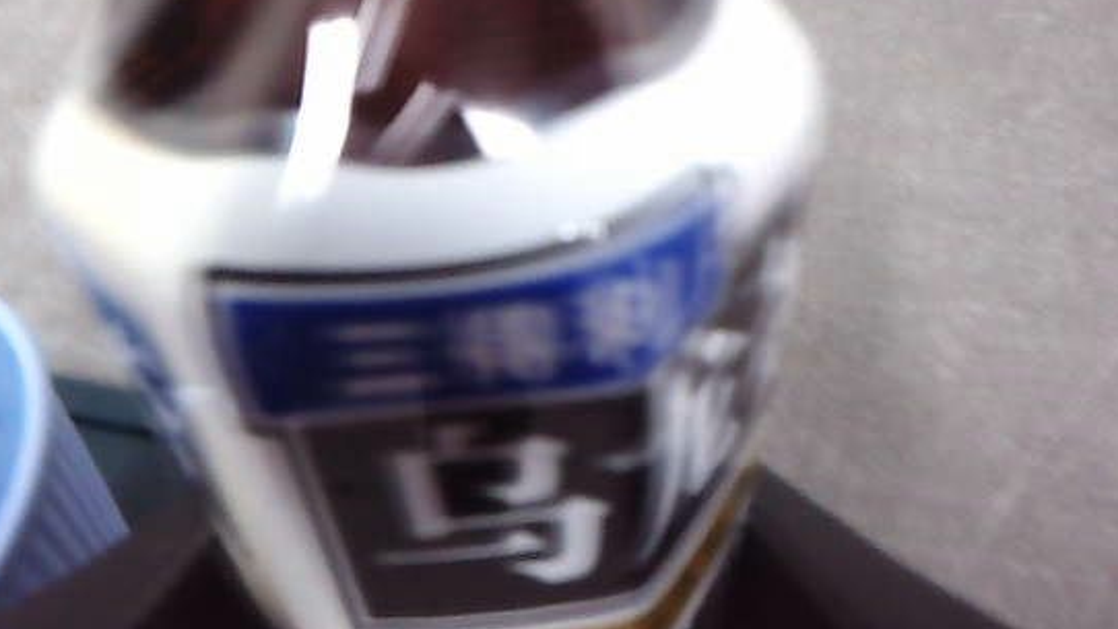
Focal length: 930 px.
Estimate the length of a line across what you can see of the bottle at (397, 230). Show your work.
Physical span ≈ 24.8 cm
Endpoints: (37, 162), (783, 303)
Span in pixels = √((783 - 37)² + (303 - 162)²) = 759 px
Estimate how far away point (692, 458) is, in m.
0.081
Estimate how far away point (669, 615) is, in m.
0.070
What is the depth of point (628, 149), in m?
0.150
